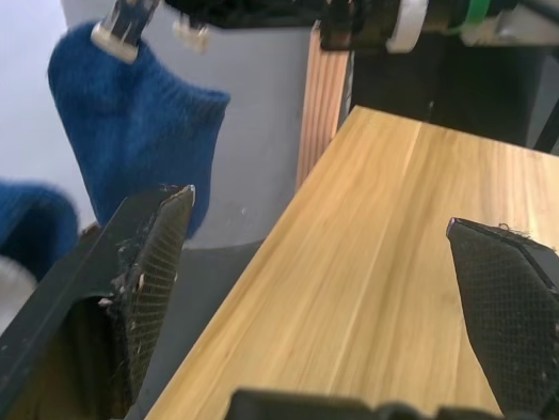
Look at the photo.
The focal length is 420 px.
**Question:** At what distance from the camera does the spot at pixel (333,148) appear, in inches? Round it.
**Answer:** 22 in

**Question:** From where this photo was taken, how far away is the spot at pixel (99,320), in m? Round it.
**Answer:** 0.06 m

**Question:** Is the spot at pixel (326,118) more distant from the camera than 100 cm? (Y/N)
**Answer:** N

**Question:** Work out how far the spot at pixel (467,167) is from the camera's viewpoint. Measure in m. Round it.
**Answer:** 0.52 m

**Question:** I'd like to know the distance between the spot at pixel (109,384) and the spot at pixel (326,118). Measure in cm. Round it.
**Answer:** 49 cm

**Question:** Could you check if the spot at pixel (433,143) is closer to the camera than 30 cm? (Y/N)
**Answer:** N

